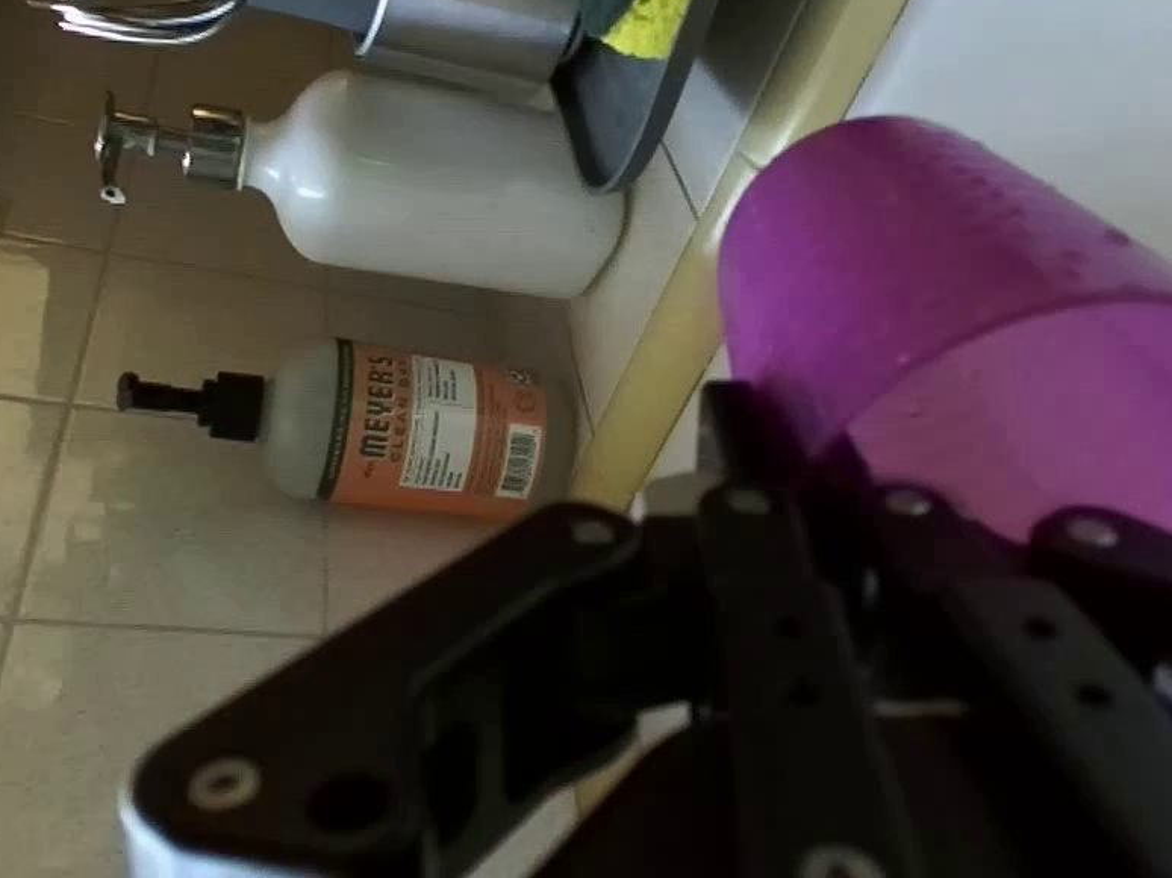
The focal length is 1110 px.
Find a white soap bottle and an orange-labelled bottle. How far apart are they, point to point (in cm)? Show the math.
White soap bottle: at (448, 186), depth ≈ 43.7 cm
Orange-labelled bottle: at (424, 432), depth ≈ 45.4 cm
Gap across the image ≈ 9.9 cm
Depth gap = 45.4 − 43.7 = 1.7 cm
Distance = √(gap across the image² + depth gap²) = √(9.9² + 1.7²) = 10.0 cm
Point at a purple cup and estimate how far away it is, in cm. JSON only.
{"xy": [925, 241], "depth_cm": 14.5}
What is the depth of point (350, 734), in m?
0.090
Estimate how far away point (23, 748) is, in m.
0.375
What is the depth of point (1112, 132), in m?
0.354
